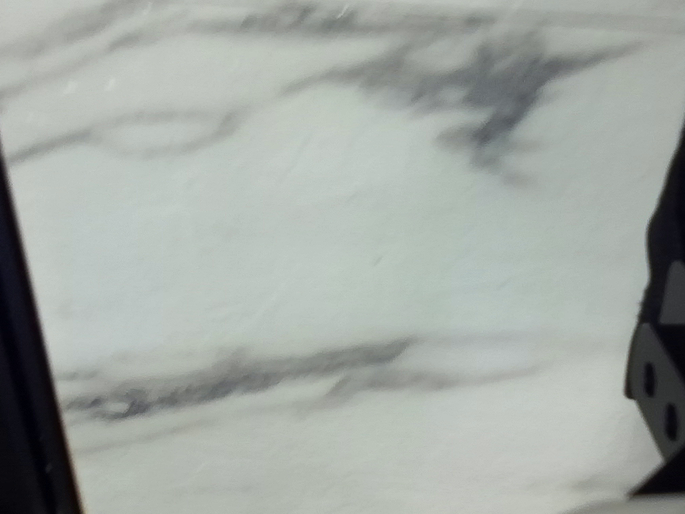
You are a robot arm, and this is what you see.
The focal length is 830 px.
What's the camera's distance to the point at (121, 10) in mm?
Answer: About 252 millimeters.
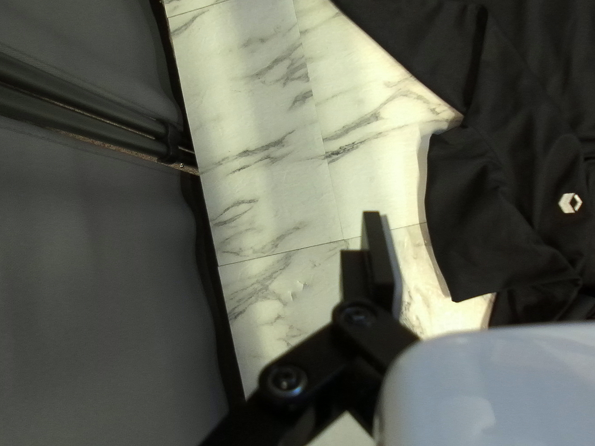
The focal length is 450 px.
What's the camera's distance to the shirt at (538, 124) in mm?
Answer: About 445 millimeters.
